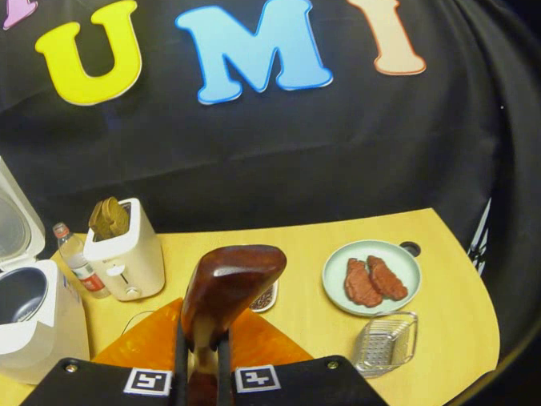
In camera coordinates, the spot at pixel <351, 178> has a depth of 77.1 centimetres.
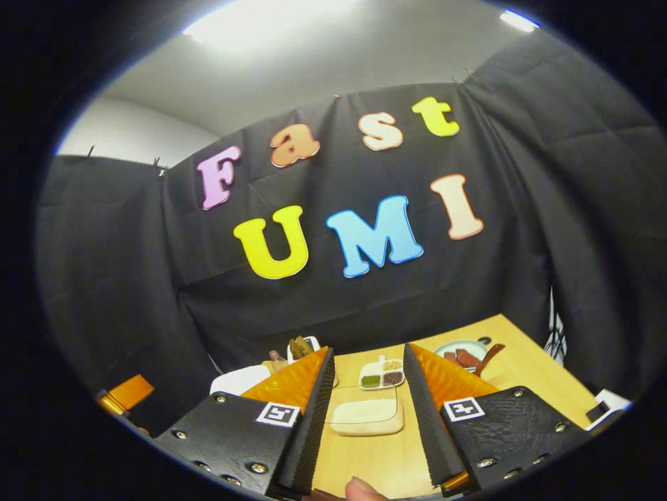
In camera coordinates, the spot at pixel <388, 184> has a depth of 90.3 centimetres.
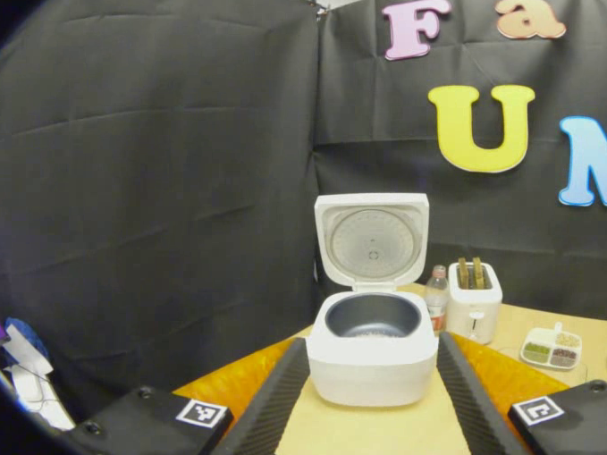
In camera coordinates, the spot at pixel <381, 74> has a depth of 96.9 centimetres.
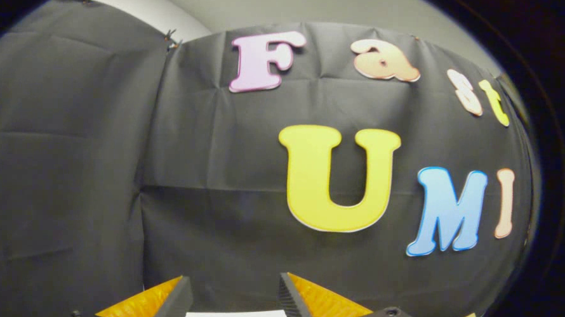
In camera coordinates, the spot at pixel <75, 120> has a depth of 37.8 centimetres.
